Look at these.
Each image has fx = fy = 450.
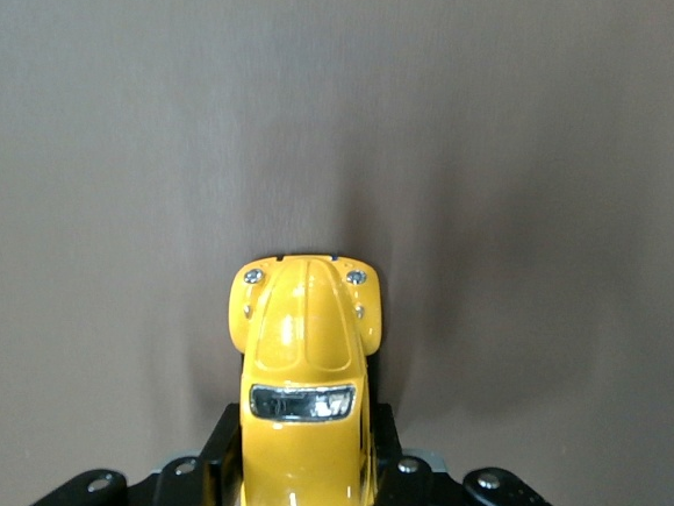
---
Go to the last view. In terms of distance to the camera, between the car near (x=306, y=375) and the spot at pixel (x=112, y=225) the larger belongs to the spot at pixel (x=112, y=225).
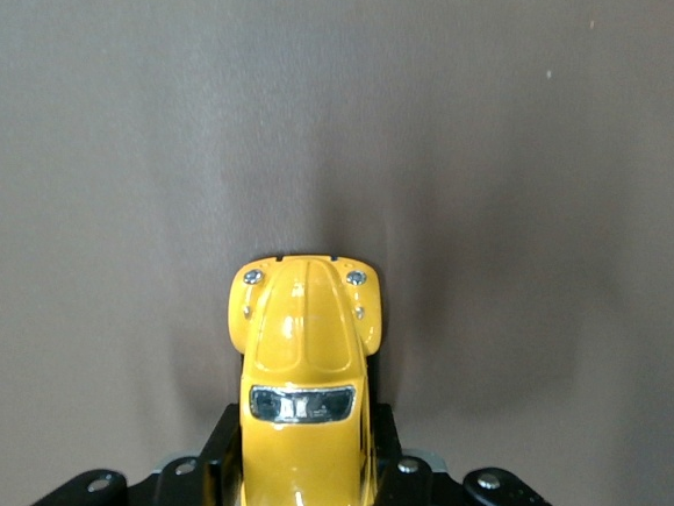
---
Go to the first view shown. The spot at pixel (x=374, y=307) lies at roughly 0.14 m from the camera.
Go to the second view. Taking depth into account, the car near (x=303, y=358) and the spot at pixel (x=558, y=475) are 0.11 m apart.
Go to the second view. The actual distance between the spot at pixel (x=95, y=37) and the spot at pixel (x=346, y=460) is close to 0.15 m.
